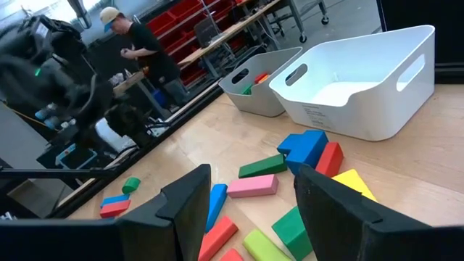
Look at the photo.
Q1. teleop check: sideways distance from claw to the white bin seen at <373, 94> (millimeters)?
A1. Right 138 millimeters

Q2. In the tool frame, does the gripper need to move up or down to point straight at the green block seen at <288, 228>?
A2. Down

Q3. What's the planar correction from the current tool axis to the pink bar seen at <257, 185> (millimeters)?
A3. Right 22 millimeters / down 128 millimeters

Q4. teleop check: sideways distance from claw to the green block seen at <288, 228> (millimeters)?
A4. Right 44 millimeters

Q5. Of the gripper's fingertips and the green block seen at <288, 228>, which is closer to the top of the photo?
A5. The gripper's fingertips

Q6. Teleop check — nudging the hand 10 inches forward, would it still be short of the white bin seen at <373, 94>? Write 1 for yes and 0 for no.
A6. 0

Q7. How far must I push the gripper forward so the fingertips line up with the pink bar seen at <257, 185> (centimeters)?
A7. Roughly 18.3 centimeters

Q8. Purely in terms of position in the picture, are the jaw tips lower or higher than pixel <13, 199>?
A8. Higher

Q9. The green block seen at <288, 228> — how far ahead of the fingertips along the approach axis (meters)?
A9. Roughly 0.088 meters

